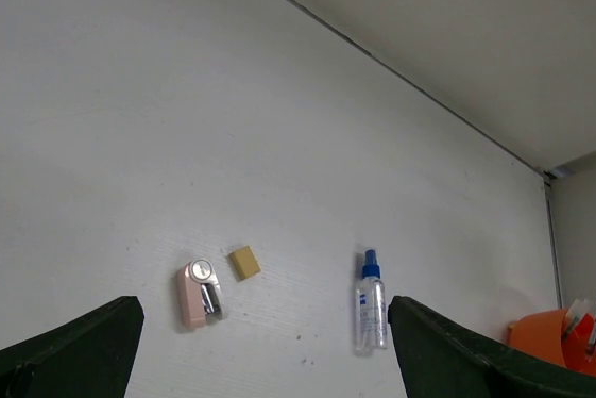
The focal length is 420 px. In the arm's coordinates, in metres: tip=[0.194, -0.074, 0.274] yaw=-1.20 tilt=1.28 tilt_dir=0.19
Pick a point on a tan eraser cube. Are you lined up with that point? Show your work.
Tan eraser cube: at (243, 261)
Going straight down, the gripper lands at: (126, 365)
Offset right in the picture ≈ 0.107 m
Offset up in the picture ≈ 0.113 m
Picture right, in the arm's axes = (cos(yaw), sin(yaw)) = (cos(-1.20), sin(-1.20)) = (0.362, -0.932)
Picture up, in the arm's axes = (-sin(yaw), cos(yaw)) = (0.932, 0.362)
Move = offset right × picture right + offset up × picture up = 0.107 × (0.362, -0.932) + 0.113 × (0.932, 0.362) = (0.144, -0.059) m
Target = tip + move = (0.194, -0.074) + (0.144, -0.059) = (0.338, -0.133) m
Distance to move = √(0.144² + (-0.059)²) = 0.156 m
Lined up (within 0.02 m)? 0.156 ≥ 0.02, so no
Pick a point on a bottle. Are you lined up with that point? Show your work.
Bottle: at (371, 322)
Going straight down, the gripper lands at: (126, 365)
Offset right in the picture ≈ 0.276 m
Offset up in the picture ≈ 0.060 m
Picture right, in the arm's axes = (cos(yaw), sin(yaw)) = (cos(-1.20), sin(-1.20)) = (0.362, -0.932)
Picture up, in the arm's axes = (-sin(yaw), cos(yaw)) = (0.932, 0.362)
Move = offset right × picture right + offset up × picture up = 0.276 × (0.362, -0.932) + 0.060 × (0.932, 0.362) = (0.156, -0.236) m
Target = tip + move = (0.194, -0.074) + (0.156, -0.236) = (0.350, -0.310) m
Distance to move = √(0.156² + (-0.236)²) = 0.283 m
Lined up (within 0.02 m)? 0.283 ≥ 0.02, so no
